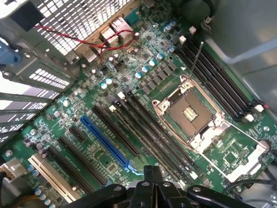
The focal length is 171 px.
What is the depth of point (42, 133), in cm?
23.3
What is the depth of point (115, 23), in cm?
21.3
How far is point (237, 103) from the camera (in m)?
0.255
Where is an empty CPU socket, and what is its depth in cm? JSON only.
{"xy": [190, 113], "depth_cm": 25.0}
